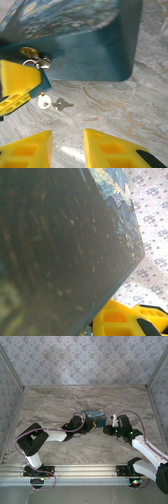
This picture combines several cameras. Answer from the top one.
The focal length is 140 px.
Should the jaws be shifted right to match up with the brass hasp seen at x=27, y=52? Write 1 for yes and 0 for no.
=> 0
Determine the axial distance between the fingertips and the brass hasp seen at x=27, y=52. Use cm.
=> 6.8
